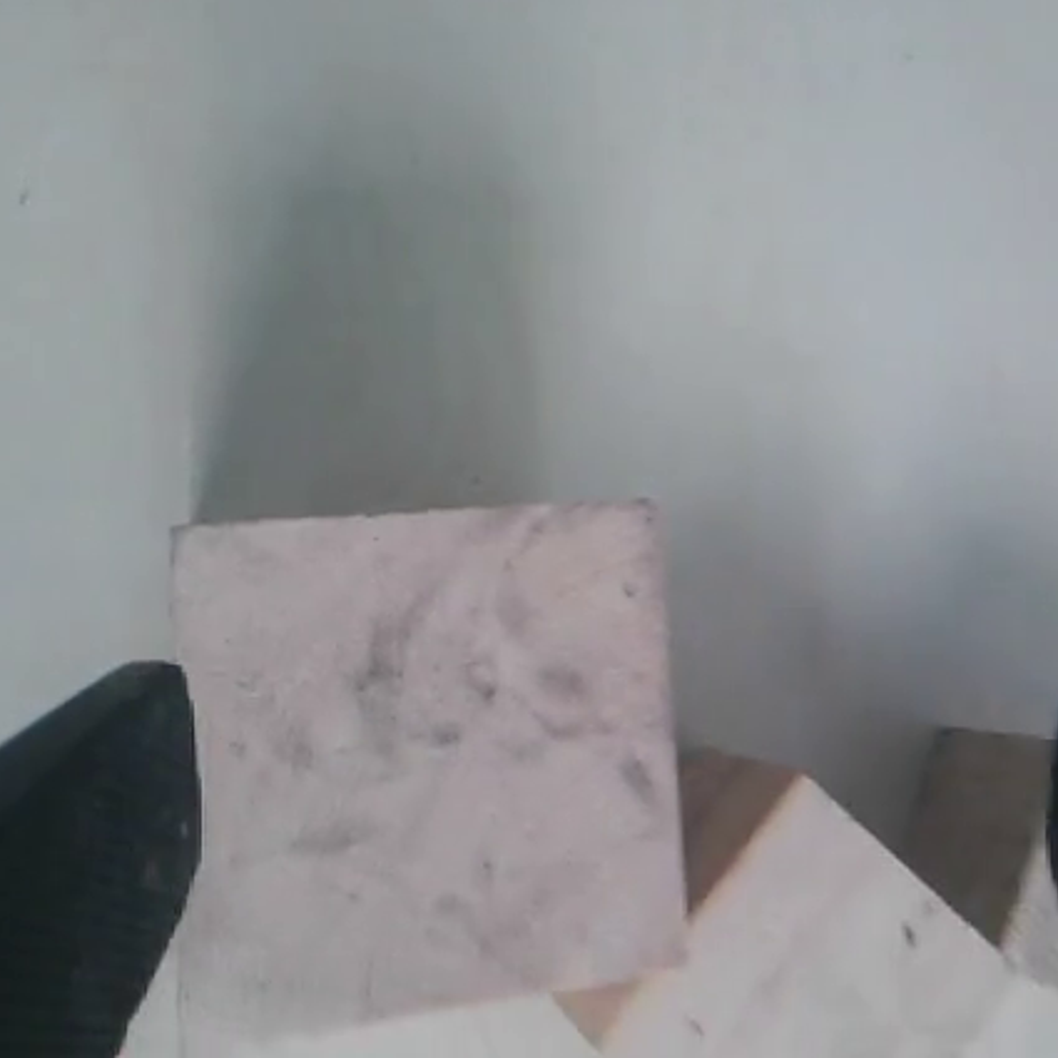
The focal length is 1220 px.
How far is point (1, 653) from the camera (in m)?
0.255
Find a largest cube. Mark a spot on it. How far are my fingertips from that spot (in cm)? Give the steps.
Where the fingertips would meet: at (618, 741), depth: about 12.0 cm
Largest cube: at (424, 748), depth: about 18.9 cm
Ahead = object depth - fingertip depth = 18.9 - 12.0 = 6.9 cm
Right of the fingertips: about -3.0 cm
Down from the fingertips: about 1.9 cm
Total distance = sqrt(ahead^2 + right^2 + down^2) = sqrt(6.9^2 + (-3.0)^2 + 1.9^2) = 7.8 cm
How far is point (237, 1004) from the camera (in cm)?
17.7
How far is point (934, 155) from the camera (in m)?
0.325
